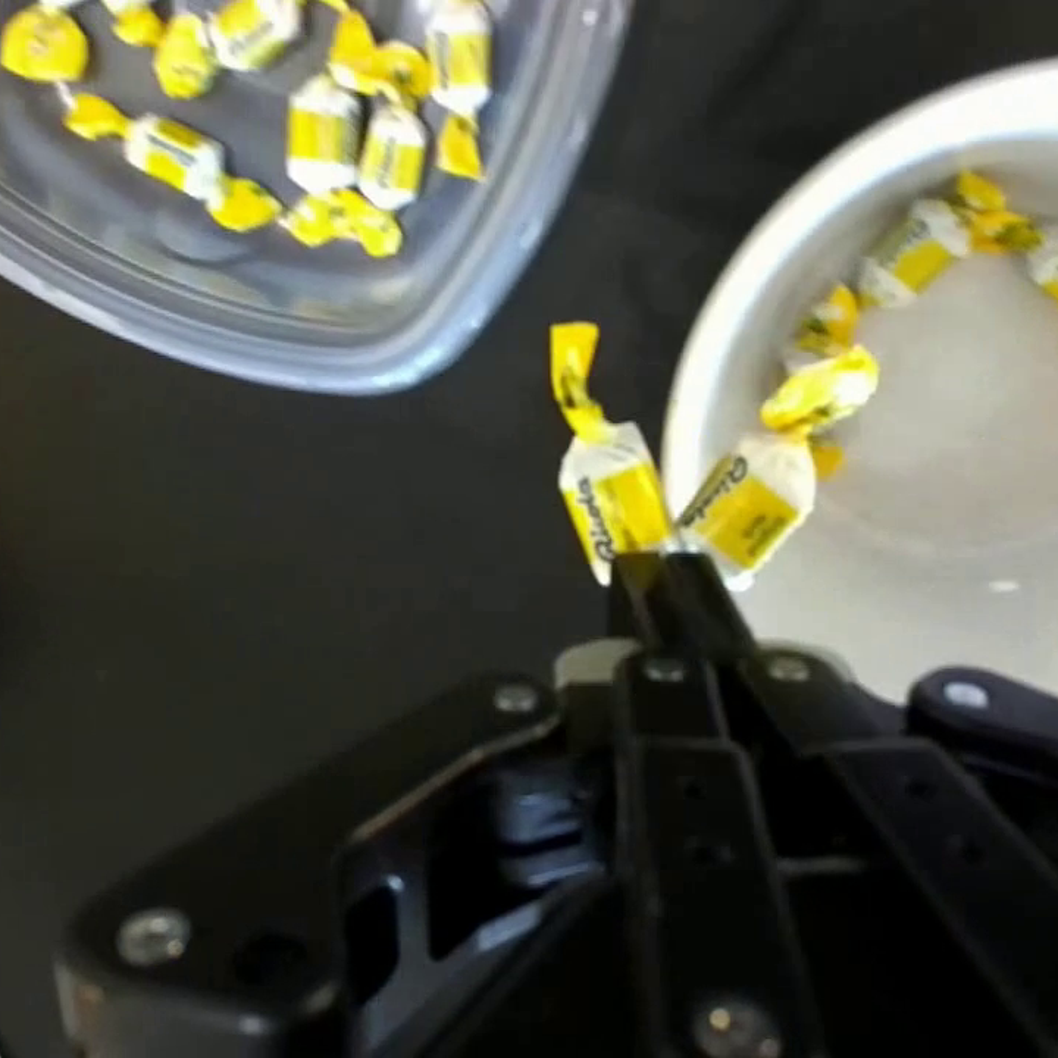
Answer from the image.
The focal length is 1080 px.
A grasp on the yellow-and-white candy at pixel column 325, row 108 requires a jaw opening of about 19 millimetres.
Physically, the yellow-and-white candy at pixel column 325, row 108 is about 29 millimetres in length.
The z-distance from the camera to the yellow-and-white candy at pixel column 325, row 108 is 279 millimetres.
